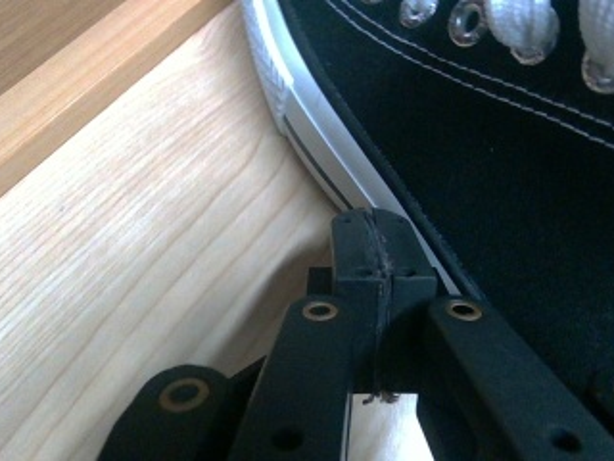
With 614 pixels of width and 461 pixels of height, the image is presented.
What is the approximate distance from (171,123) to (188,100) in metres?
0.011

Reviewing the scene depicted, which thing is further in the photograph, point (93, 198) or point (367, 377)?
point (93, 198)

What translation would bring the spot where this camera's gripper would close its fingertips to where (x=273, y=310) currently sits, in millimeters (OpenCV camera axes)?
(-25, 15, 7)

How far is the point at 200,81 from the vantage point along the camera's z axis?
0.150m

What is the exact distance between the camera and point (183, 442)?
5.1 cm

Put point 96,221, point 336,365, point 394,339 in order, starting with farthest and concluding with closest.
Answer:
1. point 96,221
2. point 394,339
3. point 336,365

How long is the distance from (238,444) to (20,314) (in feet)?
0.338

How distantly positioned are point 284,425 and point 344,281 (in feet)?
0.107

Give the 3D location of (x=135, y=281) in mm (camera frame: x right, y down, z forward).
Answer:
(-50, 15, 124)

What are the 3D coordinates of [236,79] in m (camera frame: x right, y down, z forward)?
(-0.025, -0.054, 0.150)

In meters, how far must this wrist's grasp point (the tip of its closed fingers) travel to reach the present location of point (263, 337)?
0.035

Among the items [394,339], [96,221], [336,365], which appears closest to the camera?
[336,365]

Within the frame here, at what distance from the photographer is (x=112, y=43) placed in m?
0.146

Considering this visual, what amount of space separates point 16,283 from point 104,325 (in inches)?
1.18

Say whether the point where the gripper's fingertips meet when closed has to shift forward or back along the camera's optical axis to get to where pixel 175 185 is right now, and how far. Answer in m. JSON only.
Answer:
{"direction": "forward", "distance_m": 0.023}

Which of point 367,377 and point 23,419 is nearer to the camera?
point 367,377

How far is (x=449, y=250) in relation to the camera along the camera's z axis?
9.5 cm

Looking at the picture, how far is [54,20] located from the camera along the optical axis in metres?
0.157

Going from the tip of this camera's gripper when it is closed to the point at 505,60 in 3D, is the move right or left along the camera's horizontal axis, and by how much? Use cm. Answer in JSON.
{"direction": "right", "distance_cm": 3.3}

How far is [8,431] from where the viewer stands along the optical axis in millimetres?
110

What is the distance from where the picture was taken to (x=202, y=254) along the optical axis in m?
0.127

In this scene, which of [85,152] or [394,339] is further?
[85,152]

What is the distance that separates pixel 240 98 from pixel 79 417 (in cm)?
10.8

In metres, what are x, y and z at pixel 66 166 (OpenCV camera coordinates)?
(-0.078, -0.021, 0.138)

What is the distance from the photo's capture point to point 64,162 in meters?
0.139

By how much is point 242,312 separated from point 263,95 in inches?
3.00

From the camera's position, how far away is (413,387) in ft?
0.274
